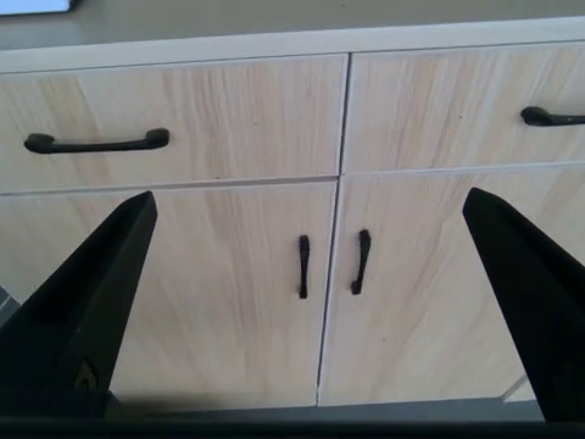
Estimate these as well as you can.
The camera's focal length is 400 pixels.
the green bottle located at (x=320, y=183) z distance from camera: No green bottle in this image
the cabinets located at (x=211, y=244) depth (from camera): 20.2 inches
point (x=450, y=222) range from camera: 20.8 inches
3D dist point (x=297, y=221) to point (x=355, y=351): 19.1 inches
